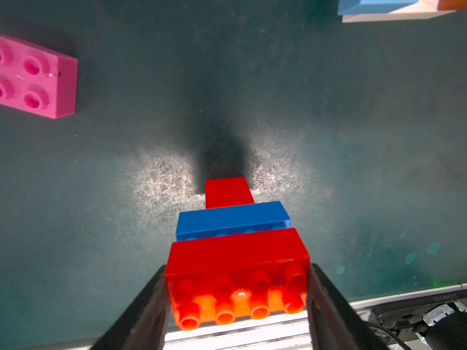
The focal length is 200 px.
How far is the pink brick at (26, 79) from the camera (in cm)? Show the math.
True span ~ 3.4 cm
Edges: (18, 108), (36, 45)
Span in the image = sqrt((36 - 18)**2 + (108 - 45)**2) = 66 px
Depth = focal length * true span / span in the image = 200 * 3.4 / 66 = 10.3 cm
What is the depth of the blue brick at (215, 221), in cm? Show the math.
True span ~ 5.6 cm
Edges: (176, 227), (287, 213)
Span in the image = sqrt((287 - 176)**2 + (227 - 213)**2) = 112 px
Depth = focal length * true span / span in the image = 200 * 5.6 / 112 = 10.0 cm
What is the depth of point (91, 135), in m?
0.132
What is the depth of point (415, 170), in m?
0.175
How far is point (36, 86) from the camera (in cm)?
10.6
